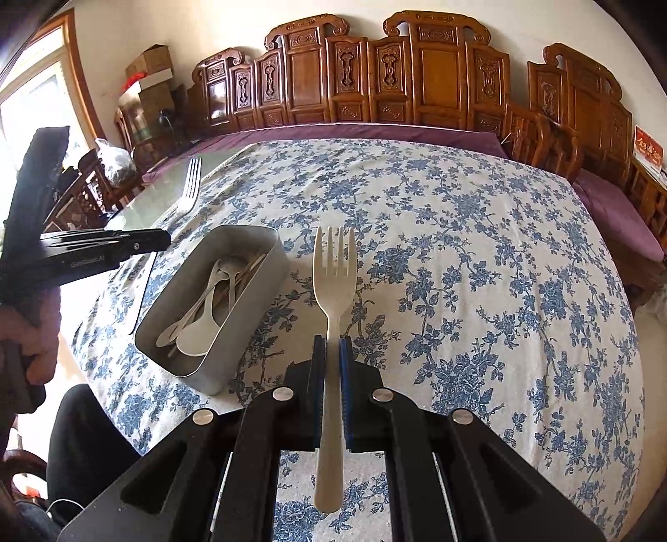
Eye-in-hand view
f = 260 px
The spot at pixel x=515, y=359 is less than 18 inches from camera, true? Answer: yes
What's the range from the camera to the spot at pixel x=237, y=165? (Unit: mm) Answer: 631
